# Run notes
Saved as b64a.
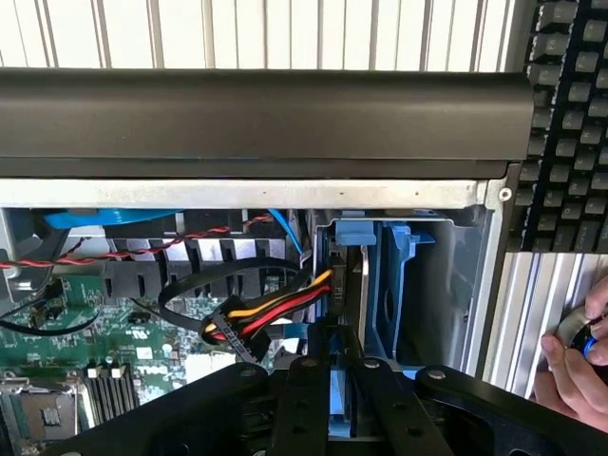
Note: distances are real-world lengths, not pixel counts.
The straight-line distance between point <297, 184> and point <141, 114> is 60 millimeters.
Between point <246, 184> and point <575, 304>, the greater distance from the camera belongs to point <575, 304>.
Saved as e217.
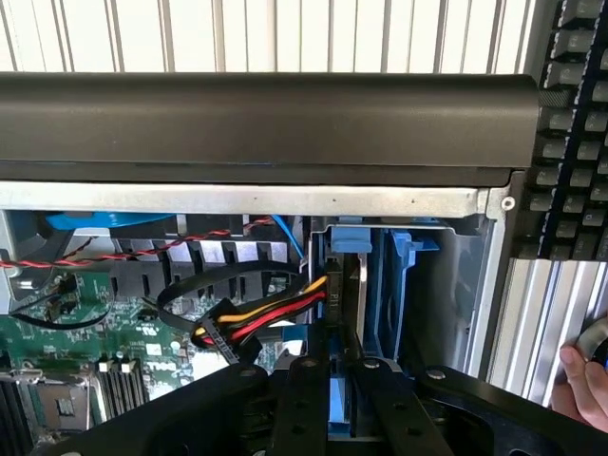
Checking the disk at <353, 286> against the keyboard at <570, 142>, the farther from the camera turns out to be the keyboard.
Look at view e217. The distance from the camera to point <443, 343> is 198 millimeters.
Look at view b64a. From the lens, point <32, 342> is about 331 millimeters away.
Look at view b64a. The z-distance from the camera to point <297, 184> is 138 millimeters.
